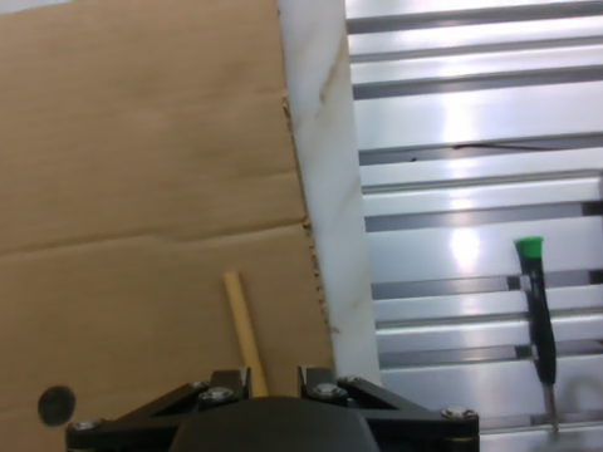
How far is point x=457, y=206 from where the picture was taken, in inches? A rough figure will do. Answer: 13 in
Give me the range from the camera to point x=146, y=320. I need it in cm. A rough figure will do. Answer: 32 cm
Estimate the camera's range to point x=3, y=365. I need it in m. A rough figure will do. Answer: 0.32 m
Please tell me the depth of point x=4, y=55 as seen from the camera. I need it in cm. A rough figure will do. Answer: 33 cm
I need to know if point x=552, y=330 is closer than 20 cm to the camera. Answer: no
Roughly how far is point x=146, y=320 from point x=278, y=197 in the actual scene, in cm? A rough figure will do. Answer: 10 cm
